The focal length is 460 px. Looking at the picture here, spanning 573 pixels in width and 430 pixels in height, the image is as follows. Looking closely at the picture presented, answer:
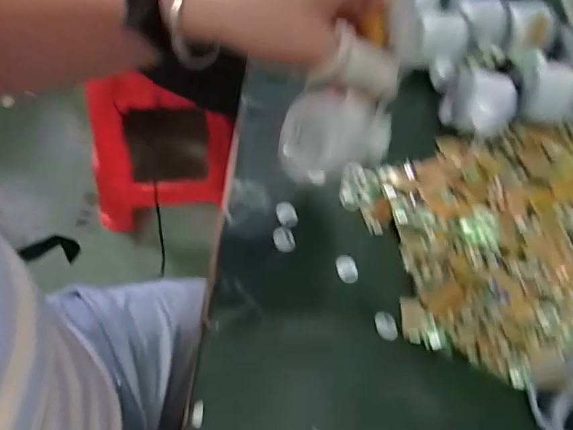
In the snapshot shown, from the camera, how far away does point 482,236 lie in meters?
0.411

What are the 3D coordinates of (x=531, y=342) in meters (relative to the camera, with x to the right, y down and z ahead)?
(0.193, 0.100, 0.366)

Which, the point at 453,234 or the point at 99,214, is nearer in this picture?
the point at 453,234

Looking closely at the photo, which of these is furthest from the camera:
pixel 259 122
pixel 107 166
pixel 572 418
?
pixel 107 166

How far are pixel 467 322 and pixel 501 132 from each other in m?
0.226

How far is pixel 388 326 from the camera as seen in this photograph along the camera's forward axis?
35.7 cm

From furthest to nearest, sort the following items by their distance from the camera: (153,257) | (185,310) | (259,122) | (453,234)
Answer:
1. (153,257)
2. (185,310)
3. (259,122)
4. (453,234)

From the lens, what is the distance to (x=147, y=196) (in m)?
1.172

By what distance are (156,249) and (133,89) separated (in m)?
0.492

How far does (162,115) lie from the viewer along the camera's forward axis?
1257 millimetres

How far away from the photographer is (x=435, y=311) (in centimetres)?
37.1

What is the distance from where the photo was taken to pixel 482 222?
0.412 m

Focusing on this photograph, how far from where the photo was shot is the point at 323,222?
41.4cm

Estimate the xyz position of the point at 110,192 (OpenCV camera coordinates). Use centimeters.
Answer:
(-44.1, -5.6, 116.1)

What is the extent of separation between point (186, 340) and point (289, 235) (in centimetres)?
20.8

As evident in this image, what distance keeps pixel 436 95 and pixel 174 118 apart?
0.861 metres

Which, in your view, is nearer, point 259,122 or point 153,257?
point 259,122

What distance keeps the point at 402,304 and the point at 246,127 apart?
9.19 inches

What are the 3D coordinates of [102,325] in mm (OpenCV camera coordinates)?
(-197, 119, 498)

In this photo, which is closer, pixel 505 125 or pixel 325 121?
pixel 325 121

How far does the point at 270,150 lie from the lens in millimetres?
499

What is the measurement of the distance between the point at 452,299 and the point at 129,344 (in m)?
0.322

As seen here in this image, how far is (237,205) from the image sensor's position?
39.8cm
